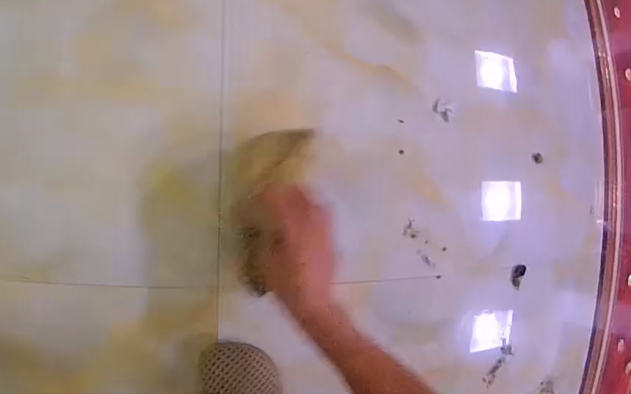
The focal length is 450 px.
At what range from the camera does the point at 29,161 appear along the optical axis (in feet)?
1.613

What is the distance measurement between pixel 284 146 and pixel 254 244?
0.118m

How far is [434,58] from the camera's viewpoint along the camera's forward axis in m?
0.680

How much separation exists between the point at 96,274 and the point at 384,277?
0.397m

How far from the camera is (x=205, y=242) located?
0.549m

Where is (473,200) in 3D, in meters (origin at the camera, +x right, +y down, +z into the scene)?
(0.257, 0.008, 0.700)

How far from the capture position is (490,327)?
27.96 inches

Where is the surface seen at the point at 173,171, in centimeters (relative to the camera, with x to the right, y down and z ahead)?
(-17.5, -3.1, 53.7)

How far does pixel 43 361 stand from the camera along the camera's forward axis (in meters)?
0.487

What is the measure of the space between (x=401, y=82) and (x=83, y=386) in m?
0.621

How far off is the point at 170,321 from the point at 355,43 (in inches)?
18.40

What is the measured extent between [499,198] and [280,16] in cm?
45.0

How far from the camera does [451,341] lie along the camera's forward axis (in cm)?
69.0

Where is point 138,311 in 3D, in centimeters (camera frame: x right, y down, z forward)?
(-21.8, 14.8, 52.6)

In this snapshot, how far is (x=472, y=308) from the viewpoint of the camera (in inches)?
27.62

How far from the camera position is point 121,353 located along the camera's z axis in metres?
0.512

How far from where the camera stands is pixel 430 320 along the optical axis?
0.679 m
